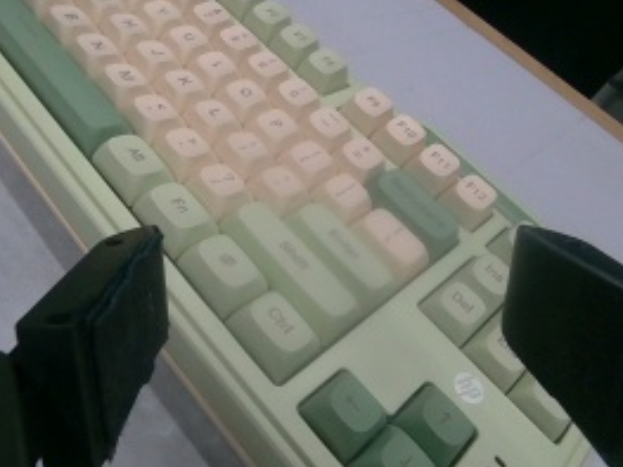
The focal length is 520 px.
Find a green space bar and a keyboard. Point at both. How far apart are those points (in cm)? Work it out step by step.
Green space bar: at (76, 105), depth ≈ 16.8 cm
Keyboard: at (185, 119), depth ≈ 18.6 cm
Gap in the image plane ≈ 3.2 cm
Depth gap = 18.6 - 16.8 = 1.8 cm
Straight-line distance = sqrt(gap in the image plane^2 + depth gap^2) = sqrt(3.2^2 + 1.8^2) = 3.7 cm
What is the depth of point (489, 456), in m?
0.14
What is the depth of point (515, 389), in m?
0.16
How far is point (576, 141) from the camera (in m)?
0.36
